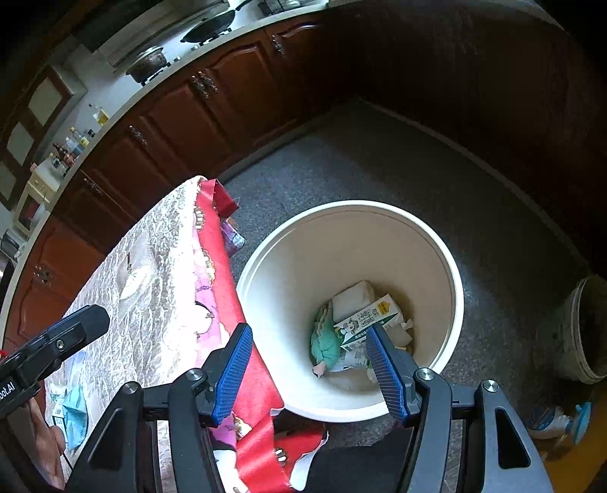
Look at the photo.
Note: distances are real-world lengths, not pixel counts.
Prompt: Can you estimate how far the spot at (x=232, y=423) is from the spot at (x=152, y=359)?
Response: That's roughly 104 mm.

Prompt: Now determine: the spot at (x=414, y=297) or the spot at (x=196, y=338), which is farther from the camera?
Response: The spot at (x=414, y=297), by depth.

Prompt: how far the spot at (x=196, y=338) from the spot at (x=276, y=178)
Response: Approximately 1125 mm.

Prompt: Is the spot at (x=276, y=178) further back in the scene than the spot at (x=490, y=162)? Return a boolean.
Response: True

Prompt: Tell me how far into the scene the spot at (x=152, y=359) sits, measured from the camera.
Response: Roughly 167 mm.

